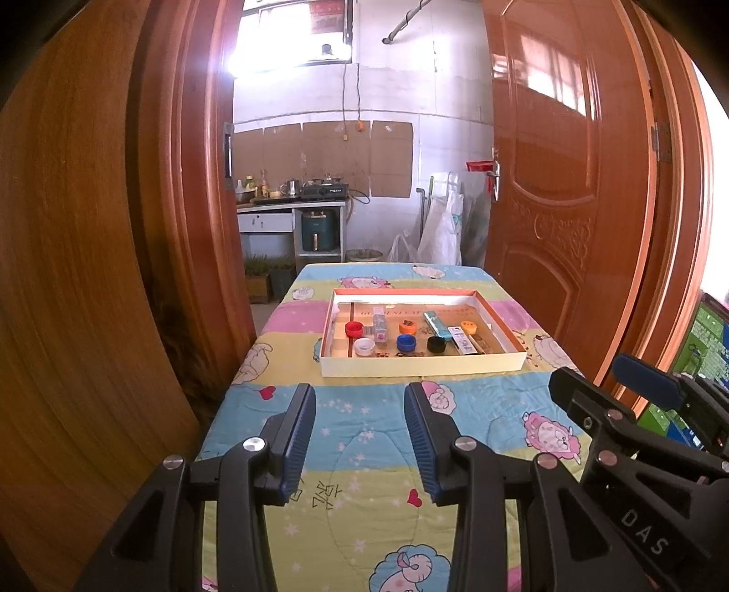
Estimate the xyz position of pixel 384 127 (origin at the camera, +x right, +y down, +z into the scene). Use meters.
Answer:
(0.182, -1.533, 1.869)

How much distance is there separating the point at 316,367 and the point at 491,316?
325mm

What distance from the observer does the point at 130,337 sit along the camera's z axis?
0.182 meters

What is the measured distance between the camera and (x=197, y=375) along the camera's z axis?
283mm

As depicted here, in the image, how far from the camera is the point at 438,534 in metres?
0.179

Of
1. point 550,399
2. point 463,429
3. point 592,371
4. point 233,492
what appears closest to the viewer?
point 233,492

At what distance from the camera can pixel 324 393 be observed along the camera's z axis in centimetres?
34.0

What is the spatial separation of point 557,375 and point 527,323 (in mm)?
463

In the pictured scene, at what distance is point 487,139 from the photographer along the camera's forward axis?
6.135 ft

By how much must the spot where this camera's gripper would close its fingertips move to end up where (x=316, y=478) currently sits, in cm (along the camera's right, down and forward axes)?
(-4.3, 11.9, 10.3)

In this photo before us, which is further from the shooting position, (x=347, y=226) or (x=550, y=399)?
(x=347, y=226)

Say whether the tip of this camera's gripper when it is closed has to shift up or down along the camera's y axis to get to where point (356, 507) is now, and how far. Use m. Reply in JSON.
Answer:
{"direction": "down", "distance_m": 0.134}

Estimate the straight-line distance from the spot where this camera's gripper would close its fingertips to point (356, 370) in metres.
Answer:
0.235

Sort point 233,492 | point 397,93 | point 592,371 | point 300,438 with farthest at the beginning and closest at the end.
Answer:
1. point 397,93
2. point 592,371
3. point 300,438
4. point 233,492

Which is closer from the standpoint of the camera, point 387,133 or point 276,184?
point 387,133

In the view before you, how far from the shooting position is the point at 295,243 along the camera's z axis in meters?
1.846

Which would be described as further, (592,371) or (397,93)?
(397,93)

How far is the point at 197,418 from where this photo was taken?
0.286 m

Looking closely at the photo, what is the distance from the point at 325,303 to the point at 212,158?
1.163 feet

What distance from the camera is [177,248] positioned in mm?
254

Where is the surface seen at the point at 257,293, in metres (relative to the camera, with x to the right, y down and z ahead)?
(-0.793, -0.183, 2.009)

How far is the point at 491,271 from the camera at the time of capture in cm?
118.7

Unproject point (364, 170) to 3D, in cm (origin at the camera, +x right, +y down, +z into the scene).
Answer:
(2.1, -119.6, 203.6)

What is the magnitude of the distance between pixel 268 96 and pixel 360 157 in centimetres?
101.0

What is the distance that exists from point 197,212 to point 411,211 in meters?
2.121

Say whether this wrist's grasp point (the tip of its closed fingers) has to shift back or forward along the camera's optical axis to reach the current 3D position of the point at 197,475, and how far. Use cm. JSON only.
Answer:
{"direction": "back", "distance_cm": 6.7}

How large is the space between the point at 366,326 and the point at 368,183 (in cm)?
195.2
